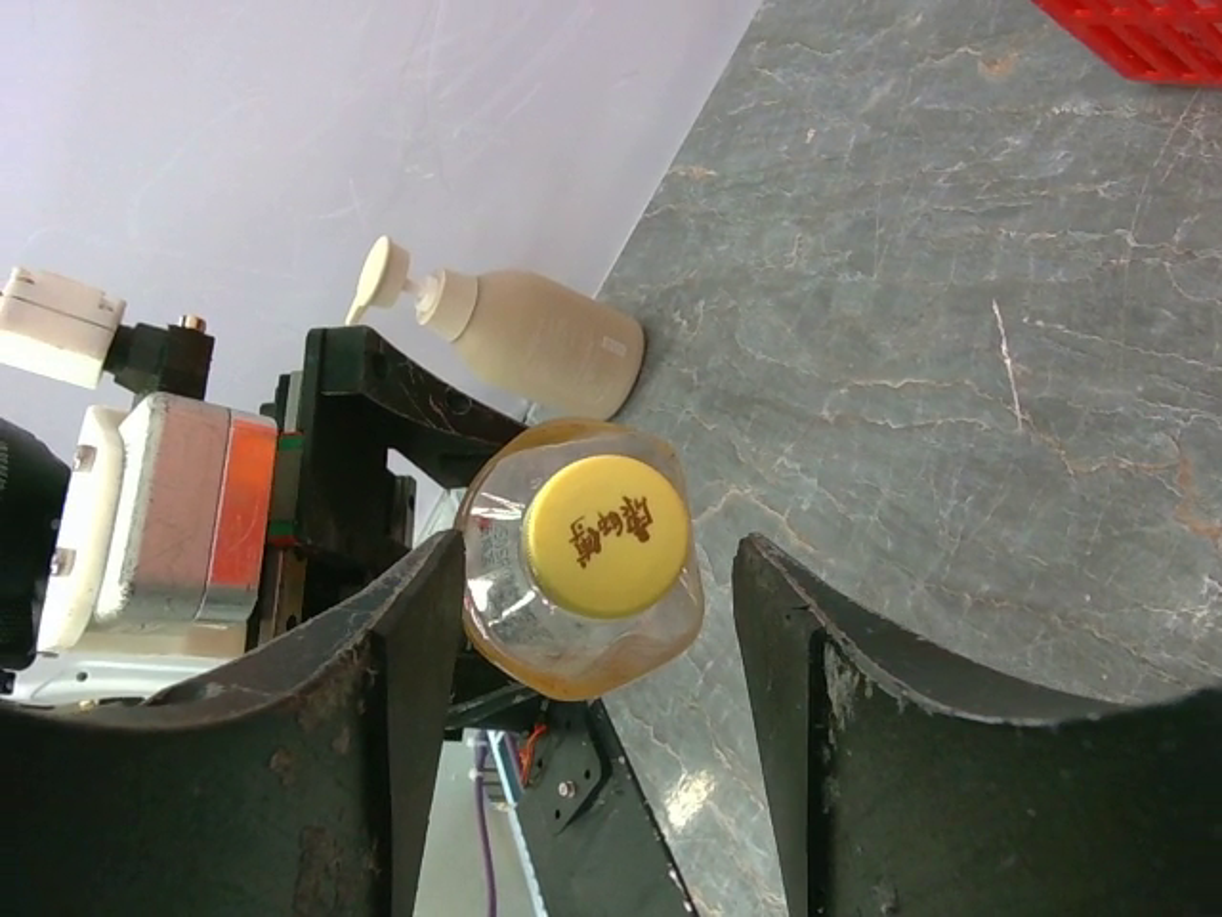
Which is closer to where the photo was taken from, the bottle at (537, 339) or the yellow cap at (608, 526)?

That would be the yellow cap.

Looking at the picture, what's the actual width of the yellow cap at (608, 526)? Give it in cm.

That'd be about 3.0cm.

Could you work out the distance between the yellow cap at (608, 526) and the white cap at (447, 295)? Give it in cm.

Somewhere around 39.3cm.

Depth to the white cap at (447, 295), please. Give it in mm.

Around 492mm.

